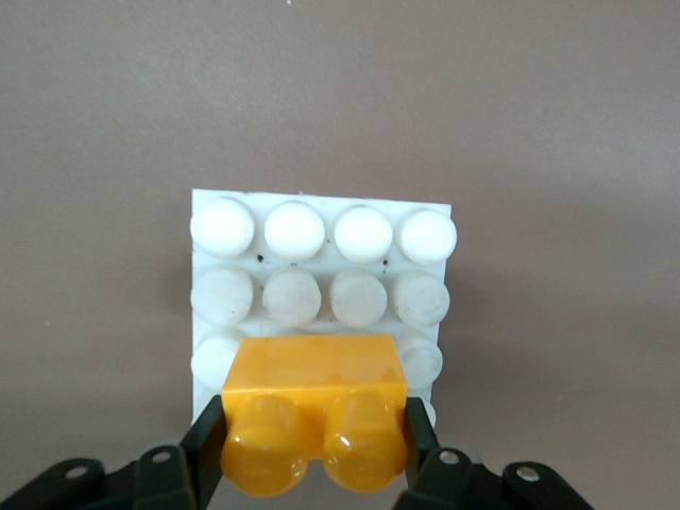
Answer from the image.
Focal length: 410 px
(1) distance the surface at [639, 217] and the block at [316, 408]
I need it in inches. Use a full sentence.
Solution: The direct distance between the surface at [639, 217] and the block at [316, 408] works out to 8.6 in.
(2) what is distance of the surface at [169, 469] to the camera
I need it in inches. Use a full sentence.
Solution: In this image, the depth of the surface at [169, 469] is roughly 4.2 in.
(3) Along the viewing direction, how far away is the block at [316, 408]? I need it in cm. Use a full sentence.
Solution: The z-distance from the camera to the block at [316, 408] is 13.8 cm.
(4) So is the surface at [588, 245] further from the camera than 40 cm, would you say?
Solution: No
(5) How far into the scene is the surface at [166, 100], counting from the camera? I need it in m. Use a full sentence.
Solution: In camera coordinates, the surface at [166, 100] has a depth of 0.188 m.
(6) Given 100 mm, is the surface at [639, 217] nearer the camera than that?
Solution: No
